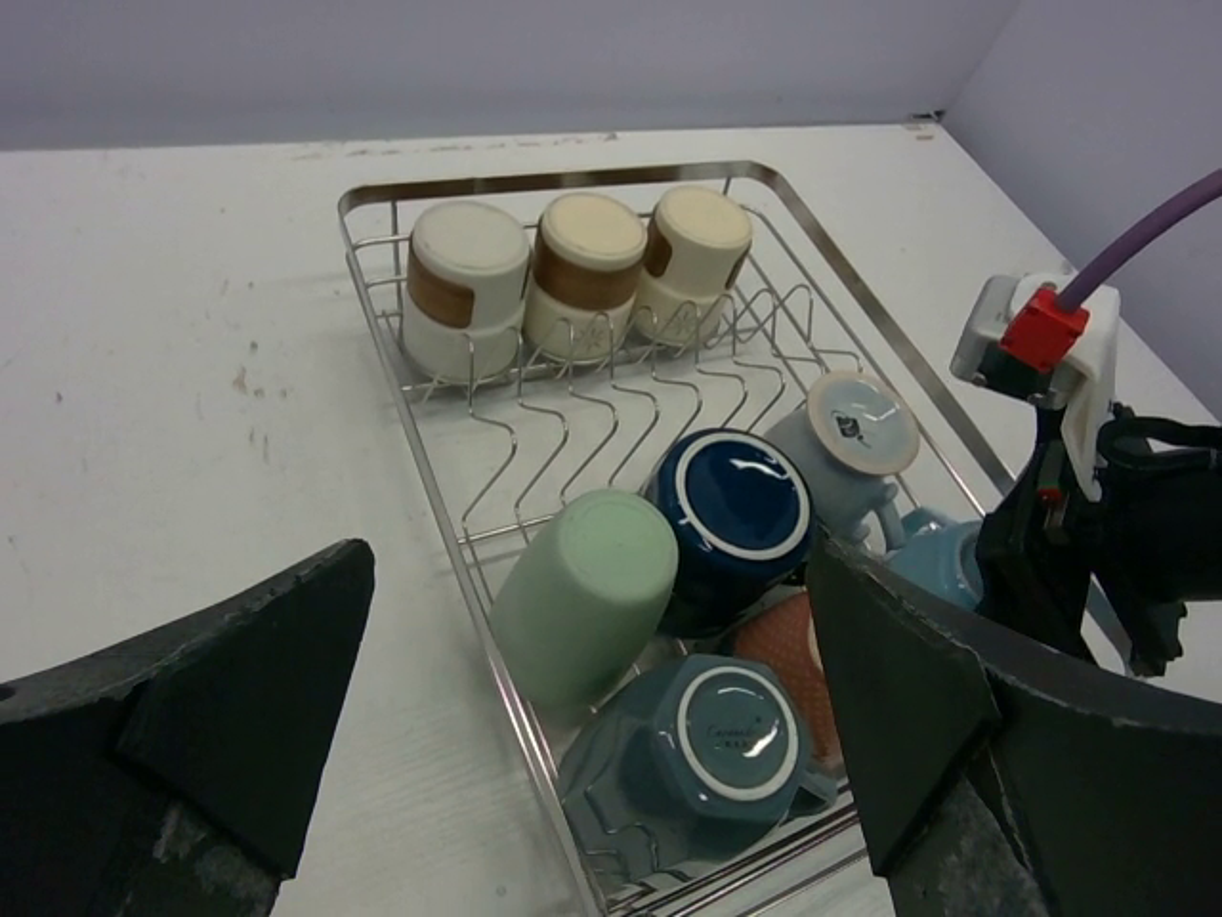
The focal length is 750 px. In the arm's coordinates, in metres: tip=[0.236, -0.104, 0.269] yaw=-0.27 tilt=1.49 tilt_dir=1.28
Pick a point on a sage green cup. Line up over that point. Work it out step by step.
Sage green cup: pixel (579, 606)
Where the gripper would land: (470, 835)
Gap right in the image ≈ 0.024 m
Gap up in the image ≈ 0.061 m
Image right, in the arm's axes = (cos(yaw), sin(yaw)) = (cos(-0.27), sin(-0.27)) = (0.964, -0.267)
Image up, in the arm's axes = (-sin(yaw), cos(yaw)) = (0.267, 0.964)
Move = gap right × image right + gap up × image up = 0.024 × (0.964, -0.267) + 0.061 × (0.267, 0.964) = (0.039, 0.052) m
Goal = tip + move = (0.236, -0.104) + (0.039, 0.052) = (0.275, -0.052) m
Length of the move = √(0.039² + 0.052²) = 0.065 m
Lined up to begin with (within 0.02 m)? 0.065 ≥ 0.02, so no
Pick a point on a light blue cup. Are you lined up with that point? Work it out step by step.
Light blue cup: pixel (936, 558)
Where the gripper would land: (470, 835)
Gap right in the image ≈ 0.192 m
Gap up in the image ≈ 0.103 m
Image right, in the arm's axes = (cos(yaw), sin(yaw)) = (cos(-0.27), sin(-0.27)) = (0.964, -0.267)
Image up, in the arm's axes = (-sin(yaw), cos(yaw)) = (0.267, 0.964)
Move = gap right × image right + gap up × image up = 0.192 × (0.964, -0.267) + 0.103 × (0.267, 0.964) = (0.213, 0.048) m
Goal = tip + move = (0.236, -0.104) + (0.213, 0.048) = (0.449, -0.056) m
Length of the move = √(0.213² + 0.048²) = 0.218 m
Lined up (within 0.02 m)? 0.218 ≥ 0.02, so no
